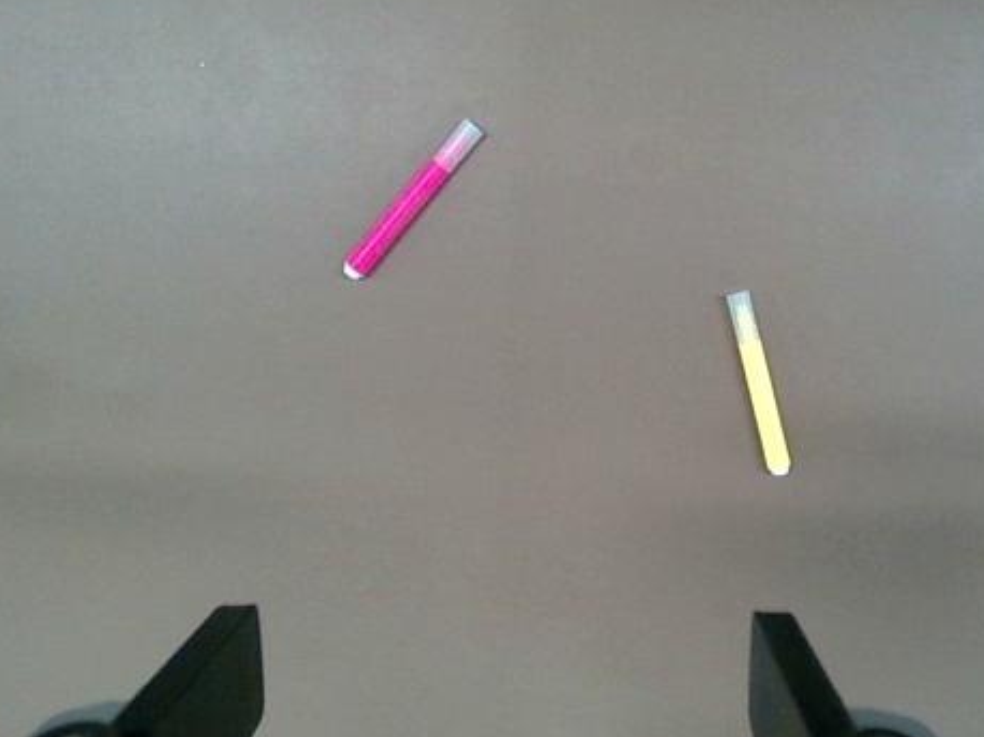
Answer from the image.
(1) From the viewpoint of someone looking back toward the camera, is the magenta pen at pixel (432,175) left of the yellow pen at pixel (740,301)?
Solution: No
(2) Which side of the magenta pen at pixel (432,175) do I put my fingers on to slide it closer to the gripper, right or left, in the camera view?
Solution: Left
(3) Would the horizontal pixel coordinate of the centre be larger than that of the yellow pen at pixel (740,301)?
Solution: No
